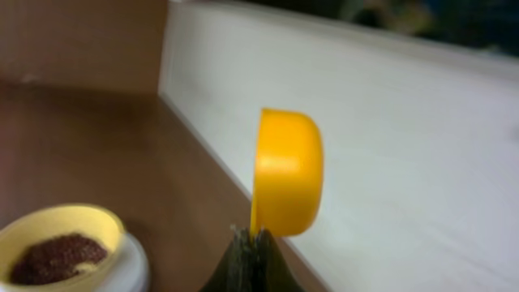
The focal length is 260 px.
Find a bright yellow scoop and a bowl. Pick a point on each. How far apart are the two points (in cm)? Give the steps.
Bright yellow scoop: pixel (289, 150), depth ~ 11.2 cm
Bowl: pixel (89, 220), depth ~ 34.8 cm
Gap across the image ~ 25.7 cm
Depth gap = 34.8 - 11.2 = 23.6 cm
Straight-line distance = sqrt(gap across the image**2 + depth gap**2) = sqrt(25.7**2 + 23.6**2) = 34.9 cm
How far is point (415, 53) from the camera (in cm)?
31.9
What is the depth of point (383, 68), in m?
0.351
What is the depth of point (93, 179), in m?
0.518
